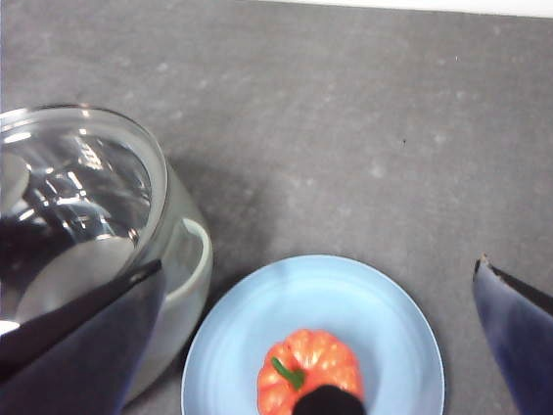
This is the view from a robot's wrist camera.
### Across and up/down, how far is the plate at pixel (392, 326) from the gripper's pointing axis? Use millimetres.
62 millimetres right; 174 millimetres down

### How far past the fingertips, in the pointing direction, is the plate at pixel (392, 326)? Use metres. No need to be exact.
Roughly 0.19 metres

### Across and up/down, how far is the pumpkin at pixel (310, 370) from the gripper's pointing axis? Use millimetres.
7 millimetres left; 159 millimetres down

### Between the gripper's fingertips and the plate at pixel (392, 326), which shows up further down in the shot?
The plate at pixel (392, 326)

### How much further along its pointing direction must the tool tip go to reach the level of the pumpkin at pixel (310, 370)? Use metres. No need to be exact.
Roughly 0.13 metres

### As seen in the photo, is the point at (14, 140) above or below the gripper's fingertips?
Above

